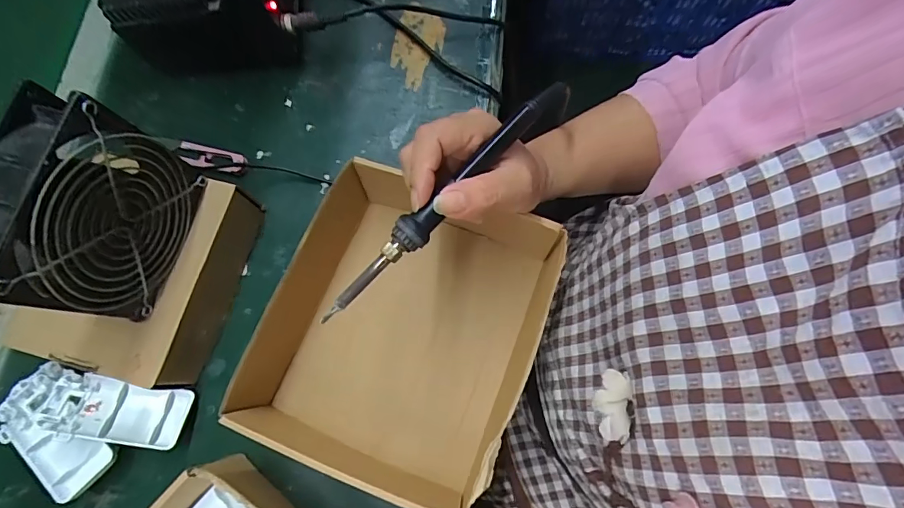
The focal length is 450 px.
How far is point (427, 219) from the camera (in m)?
0.272
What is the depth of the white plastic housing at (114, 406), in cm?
34.7
